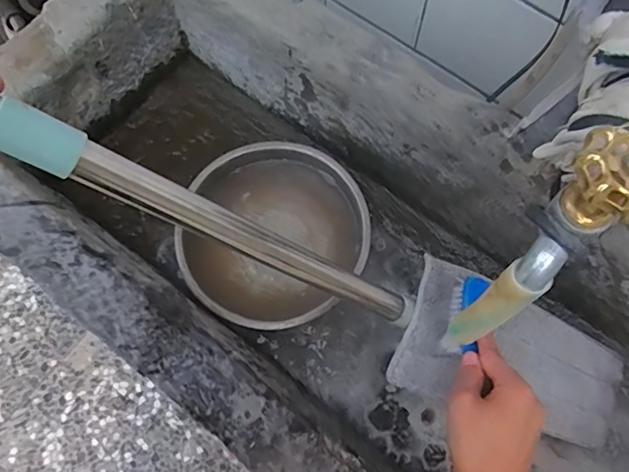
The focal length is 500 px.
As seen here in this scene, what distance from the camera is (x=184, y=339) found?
52.8cm

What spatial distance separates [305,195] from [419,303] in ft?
0.99

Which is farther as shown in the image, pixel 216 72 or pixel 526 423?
pixel 216 72

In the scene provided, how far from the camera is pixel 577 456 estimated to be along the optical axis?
0.63 meters

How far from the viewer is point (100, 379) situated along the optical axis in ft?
3.97

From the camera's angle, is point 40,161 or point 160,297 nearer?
point 40,161

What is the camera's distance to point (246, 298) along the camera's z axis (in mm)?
686

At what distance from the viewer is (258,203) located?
70.9cm

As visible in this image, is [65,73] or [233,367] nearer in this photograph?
[233,367]

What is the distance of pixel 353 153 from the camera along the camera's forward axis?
2.399 ft

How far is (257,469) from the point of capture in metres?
0.49

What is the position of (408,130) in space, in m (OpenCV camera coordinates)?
(0.119, -0.132, 0.629)

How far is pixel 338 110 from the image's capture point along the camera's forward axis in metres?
0.68

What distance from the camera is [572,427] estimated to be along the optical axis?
1.928ft

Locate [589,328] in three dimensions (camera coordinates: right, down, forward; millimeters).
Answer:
(375, 125, 681)

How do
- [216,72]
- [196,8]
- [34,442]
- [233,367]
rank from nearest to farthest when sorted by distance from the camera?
[233,367]
[196,8]
[216,72]
[34,442]

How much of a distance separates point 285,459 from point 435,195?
407 mm

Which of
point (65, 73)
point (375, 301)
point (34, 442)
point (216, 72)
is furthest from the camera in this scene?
point (34, 442)

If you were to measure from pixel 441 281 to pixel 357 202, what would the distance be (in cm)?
23.1

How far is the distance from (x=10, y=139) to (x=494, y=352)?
0.37m

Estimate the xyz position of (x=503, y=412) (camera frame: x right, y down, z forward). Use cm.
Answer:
(13.7, 12.8, 36.2)

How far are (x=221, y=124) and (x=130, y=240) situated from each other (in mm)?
232

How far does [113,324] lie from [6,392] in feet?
2.97
